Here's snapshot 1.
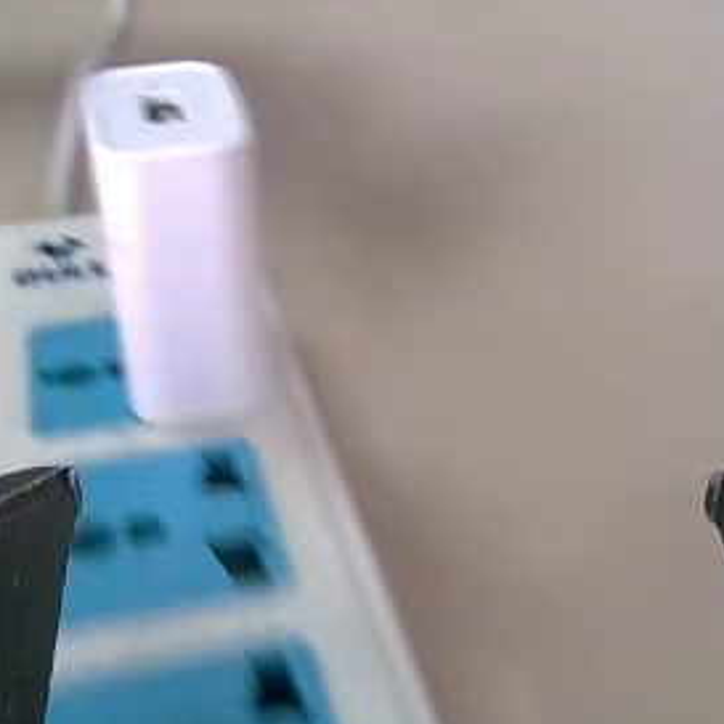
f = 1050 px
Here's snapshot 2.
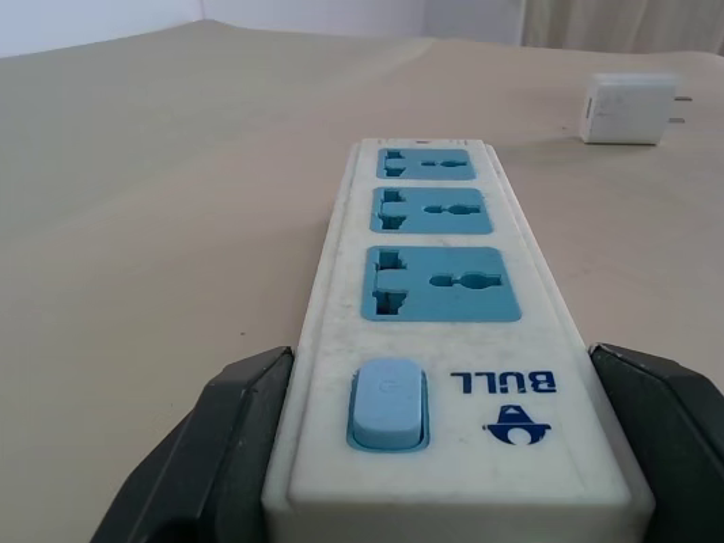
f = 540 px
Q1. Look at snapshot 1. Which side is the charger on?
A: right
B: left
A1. B

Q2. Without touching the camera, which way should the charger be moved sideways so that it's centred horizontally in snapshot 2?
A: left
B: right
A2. A

